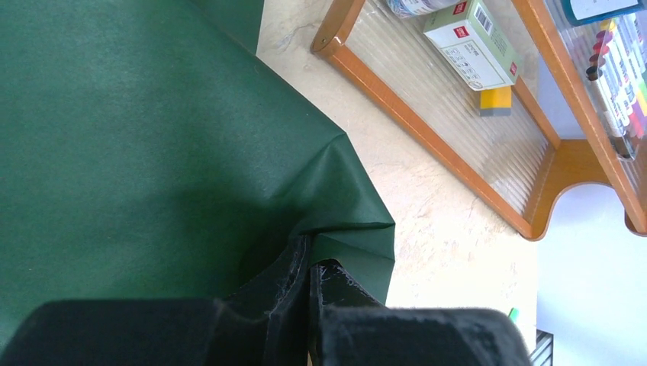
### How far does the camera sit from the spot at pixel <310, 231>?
About 14.8cm

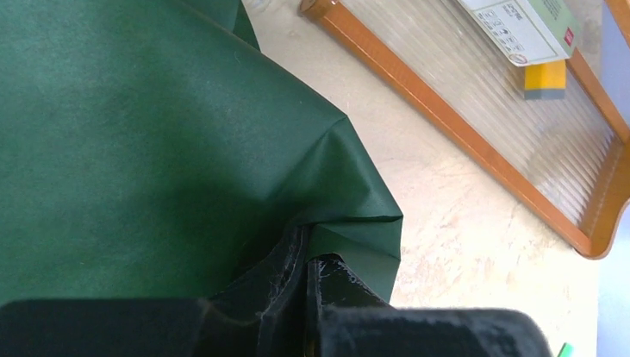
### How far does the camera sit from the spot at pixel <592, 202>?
About 49.2cm

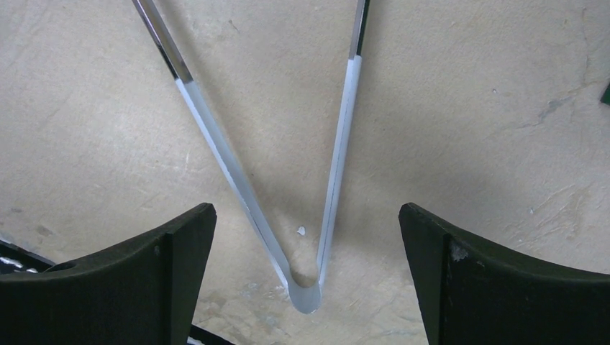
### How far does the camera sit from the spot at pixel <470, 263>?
About 8.6cm

